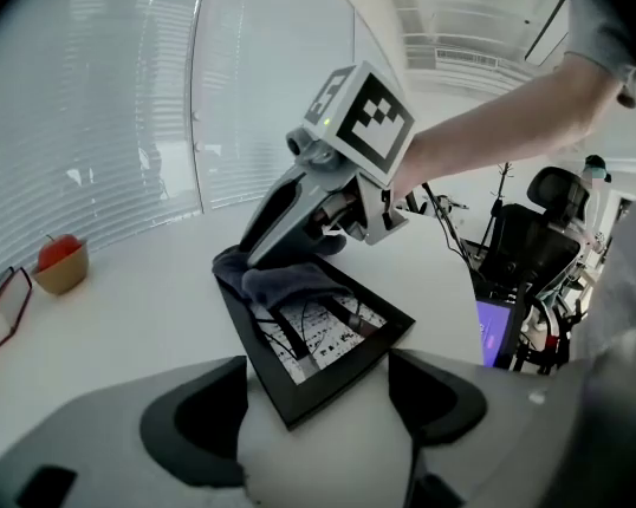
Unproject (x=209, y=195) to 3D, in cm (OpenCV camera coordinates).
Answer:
(-35.6, -20.1, 52.8)

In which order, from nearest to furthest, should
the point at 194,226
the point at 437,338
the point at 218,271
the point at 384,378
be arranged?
the point at 384,378, the point at 437,338, the point at 218,271, the point at 194,226

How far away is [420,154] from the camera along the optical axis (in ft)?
0.493

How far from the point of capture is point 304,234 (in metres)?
0.154

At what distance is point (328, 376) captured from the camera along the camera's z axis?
9.7cm

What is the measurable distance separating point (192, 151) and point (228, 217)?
0.271m

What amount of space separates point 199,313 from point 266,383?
0.321 ft

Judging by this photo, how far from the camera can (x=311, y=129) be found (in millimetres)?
123

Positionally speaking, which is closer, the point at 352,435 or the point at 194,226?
the point at 352,435

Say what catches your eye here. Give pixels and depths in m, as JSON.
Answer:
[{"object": "dark cloth", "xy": [286, 284], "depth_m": 0.148}]

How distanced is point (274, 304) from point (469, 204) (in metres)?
3.945

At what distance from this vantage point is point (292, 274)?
0.155 meters

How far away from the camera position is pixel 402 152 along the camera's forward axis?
124mm

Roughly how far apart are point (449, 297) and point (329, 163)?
0.196 metres

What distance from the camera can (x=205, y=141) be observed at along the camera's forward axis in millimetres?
461

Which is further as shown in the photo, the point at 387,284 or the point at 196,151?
the point at 196,151

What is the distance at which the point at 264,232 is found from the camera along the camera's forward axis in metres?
0.190

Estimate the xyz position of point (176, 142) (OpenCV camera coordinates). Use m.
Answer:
(-0.405, -0.338, 0.396)
